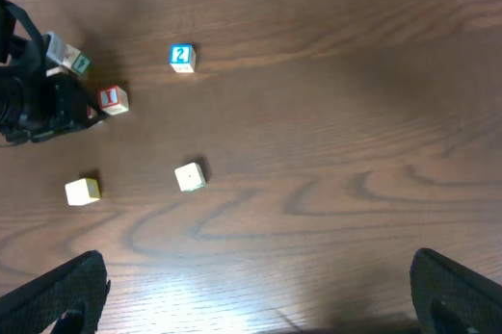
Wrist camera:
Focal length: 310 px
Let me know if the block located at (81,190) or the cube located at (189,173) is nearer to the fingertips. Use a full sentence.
Checking the block located at (81,190) against the cube located at (189,173), the one nearer my gripper is the cube.
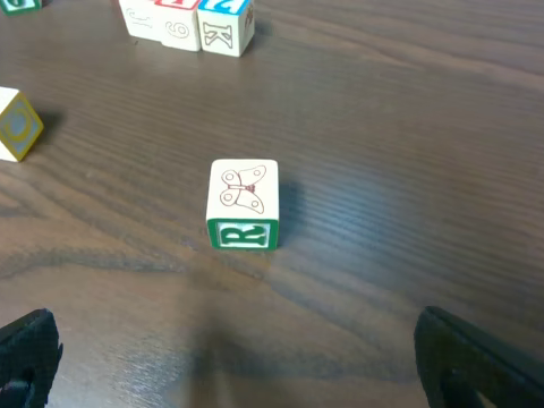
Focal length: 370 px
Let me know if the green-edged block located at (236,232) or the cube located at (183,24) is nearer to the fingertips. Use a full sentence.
Checking the green-edged block located at (236,232) against the cube located at (183,24), the one nearer my gripper is the green-edged block.
